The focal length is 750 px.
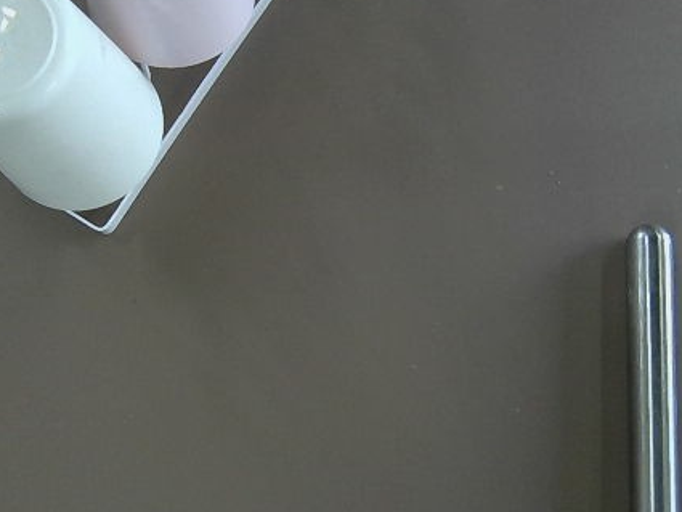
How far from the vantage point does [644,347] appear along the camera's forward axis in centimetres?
41.4

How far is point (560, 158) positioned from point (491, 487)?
0.618 feet

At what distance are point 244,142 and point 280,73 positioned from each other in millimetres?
44

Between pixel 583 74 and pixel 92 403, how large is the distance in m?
0.33

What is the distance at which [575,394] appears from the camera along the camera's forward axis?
41.6cm

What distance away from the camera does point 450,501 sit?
0.41 meters

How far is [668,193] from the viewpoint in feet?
1.42

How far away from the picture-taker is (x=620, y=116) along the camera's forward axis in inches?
17.11

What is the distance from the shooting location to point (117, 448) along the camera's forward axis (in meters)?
0.39

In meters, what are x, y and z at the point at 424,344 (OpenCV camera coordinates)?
(0.046, 0.049, 0.412)

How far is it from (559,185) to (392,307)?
0.390 ft

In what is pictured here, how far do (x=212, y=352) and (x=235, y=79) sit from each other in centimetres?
15.2

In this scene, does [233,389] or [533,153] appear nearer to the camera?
[233,389]

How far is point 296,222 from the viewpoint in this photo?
0.41 m

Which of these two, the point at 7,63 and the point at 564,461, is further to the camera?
the point at 564,461

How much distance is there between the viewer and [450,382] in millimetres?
411

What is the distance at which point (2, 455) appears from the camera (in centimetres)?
38.7

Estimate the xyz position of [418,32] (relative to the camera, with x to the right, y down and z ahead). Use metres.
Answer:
(0.044, -0.128, 0.430)

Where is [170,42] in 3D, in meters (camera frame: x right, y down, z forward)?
(-0.072, -0.090, 0.314)

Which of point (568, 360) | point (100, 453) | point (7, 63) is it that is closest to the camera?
point (7, 63)

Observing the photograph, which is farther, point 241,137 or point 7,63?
point 241,137

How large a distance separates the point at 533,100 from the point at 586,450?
19.9 centimetres

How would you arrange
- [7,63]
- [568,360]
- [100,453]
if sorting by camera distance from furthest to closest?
[568,360]
[100,453]
[7,63]
